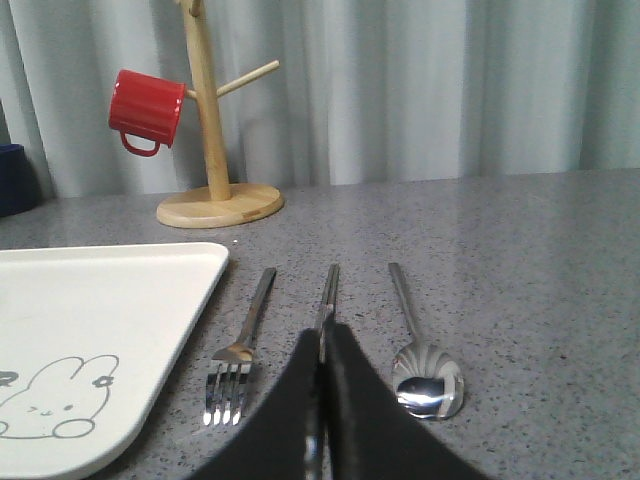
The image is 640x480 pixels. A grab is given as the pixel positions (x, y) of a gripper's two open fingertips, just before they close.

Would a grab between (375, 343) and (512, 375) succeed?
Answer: No

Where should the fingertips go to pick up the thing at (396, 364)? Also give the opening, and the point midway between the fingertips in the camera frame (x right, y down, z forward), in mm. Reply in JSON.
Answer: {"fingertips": [[373, 374], [485, 384]], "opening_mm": 59, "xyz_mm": [60, 82, 268]}

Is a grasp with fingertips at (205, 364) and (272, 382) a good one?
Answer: Yes

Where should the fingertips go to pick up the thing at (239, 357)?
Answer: [[189, 382], [272, 373]]

